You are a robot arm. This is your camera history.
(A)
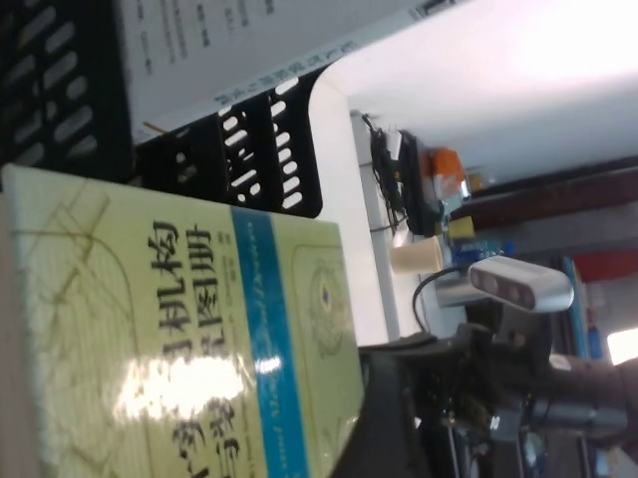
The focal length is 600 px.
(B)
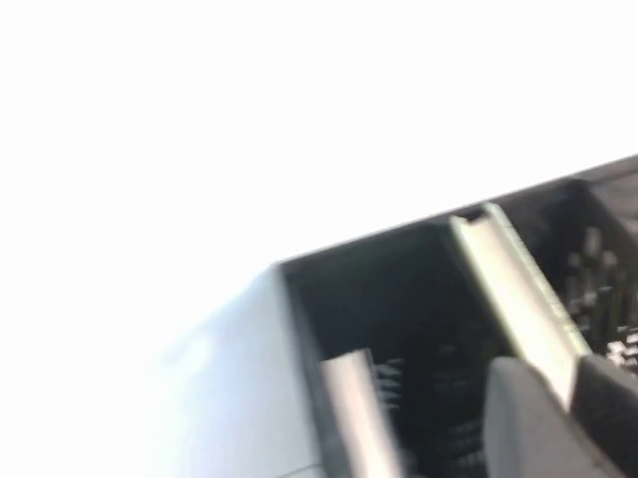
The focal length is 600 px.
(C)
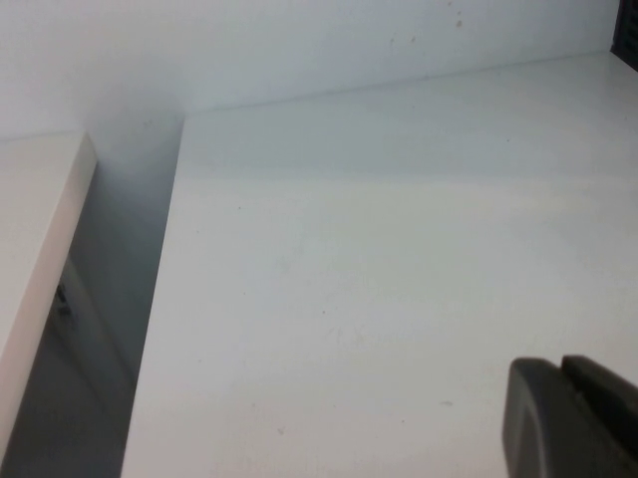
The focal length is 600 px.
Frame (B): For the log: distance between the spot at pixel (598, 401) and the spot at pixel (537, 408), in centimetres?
~2.2 cm.
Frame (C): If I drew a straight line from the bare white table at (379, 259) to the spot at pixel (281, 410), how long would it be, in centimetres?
~12.5 cm.
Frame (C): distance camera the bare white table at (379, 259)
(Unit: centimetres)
~38.9 cm.
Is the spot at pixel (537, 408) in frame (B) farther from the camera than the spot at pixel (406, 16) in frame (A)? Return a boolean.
False
